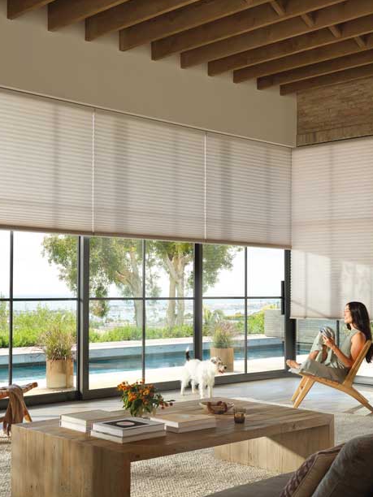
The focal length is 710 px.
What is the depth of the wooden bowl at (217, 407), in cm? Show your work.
Endpoints: (201, 406), (233, 406)
Actual size: about 21.1 cm
Size in pixels = 233 - 201 = 32 px
Distance = focal length * actual size / size in pixels = 710 * 21.1 / 32 = 468.2 cm
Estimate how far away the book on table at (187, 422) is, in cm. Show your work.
Endpoints: (149, 419), (216, 419)
Actual size: about 38.6 cm
Size in pixels = 216 - 149 = 67 px
Distance = focal length * actual size / size in pixels = 710 * 38.6 / 67 = 409.0 cm
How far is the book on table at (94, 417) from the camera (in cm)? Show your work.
Endpoints: (60, 425), (124, 416)
Actual size: about 37.5 cm
Size in pixels = sqrt((124 - 60)^2 + (425 - 416)^2) = 65 px
Distance = focal length * actual size / size in pixels = 710 * 37.5 / 65 = 409.6 cm
